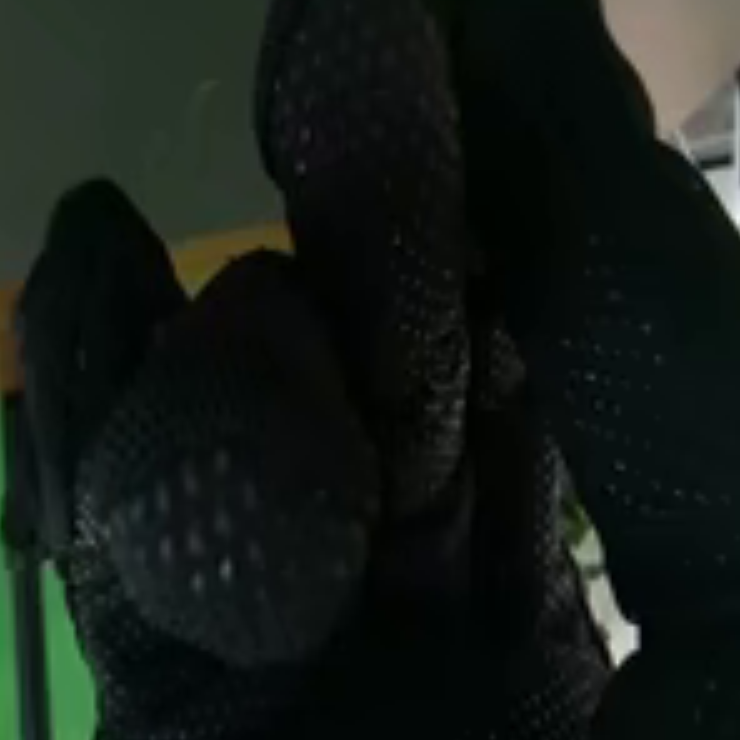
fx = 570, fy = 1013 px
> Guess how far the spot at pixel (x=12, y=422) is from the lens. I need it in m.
Around 0.402 meters.
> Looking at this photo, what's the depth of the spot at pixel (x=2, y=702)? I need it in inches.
It's 41.9 inches away.
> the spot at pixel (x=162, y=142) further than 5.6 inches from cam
yep
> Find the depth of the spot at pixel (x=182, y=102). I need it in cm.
I'd estimate 23.7 centimeters.
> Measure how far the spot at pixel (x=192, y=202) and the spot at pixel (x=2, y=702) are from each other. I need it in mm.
Looks like 1063 millimeters.
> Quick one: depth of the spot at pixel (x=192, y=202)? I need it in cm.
About 29.5 centimeters from the camera.
